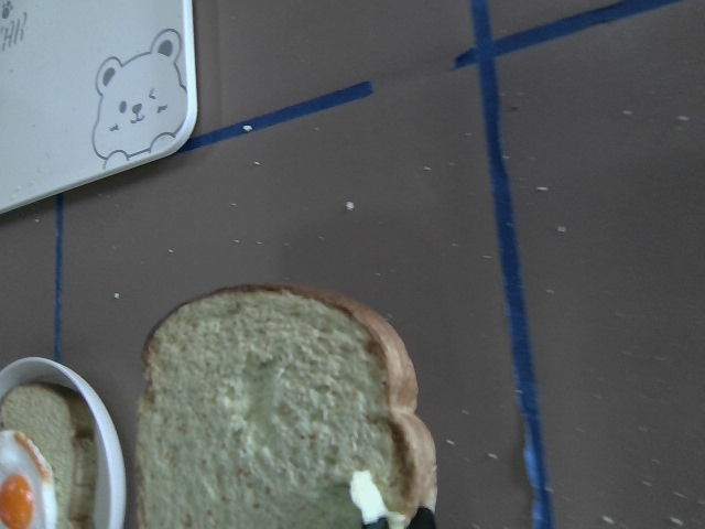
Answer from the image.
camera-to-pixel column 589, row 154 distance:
0.266 m
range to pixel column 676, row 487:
0.237 m
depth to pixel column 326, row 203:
0.340 m
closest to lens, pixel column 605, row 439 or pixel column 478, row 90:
pixel column 605, row 439
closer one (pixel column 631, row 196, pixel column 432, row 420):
pixel column 631, row 196
